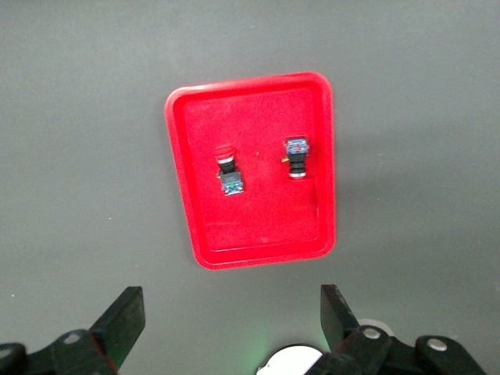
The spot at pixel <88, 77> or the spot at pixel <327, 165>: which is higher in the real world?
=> The spot at pixel <327, 165>.
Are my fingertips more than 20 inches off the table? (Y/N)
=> N.
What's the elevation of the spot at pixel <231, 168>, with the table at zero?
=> 0.7 inches.
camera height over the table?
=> 20.6 inches.
